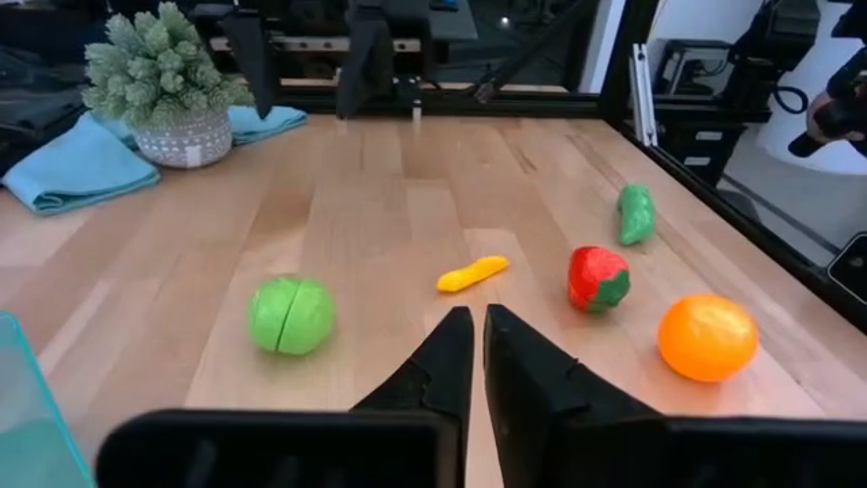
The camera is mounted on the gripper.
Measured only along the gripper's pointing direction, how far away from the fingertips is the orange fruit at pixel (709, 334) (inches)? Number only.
5.1
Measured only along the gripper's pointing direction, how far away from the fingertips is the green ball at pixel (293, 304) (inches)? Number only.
5.3
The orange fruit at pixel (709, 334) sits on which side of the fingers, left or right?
right
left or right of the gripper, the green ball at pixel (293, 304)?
left
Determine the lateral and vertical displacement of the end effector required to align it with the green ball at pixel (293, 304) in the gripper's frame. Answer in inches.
left 3.8 / down 2.5
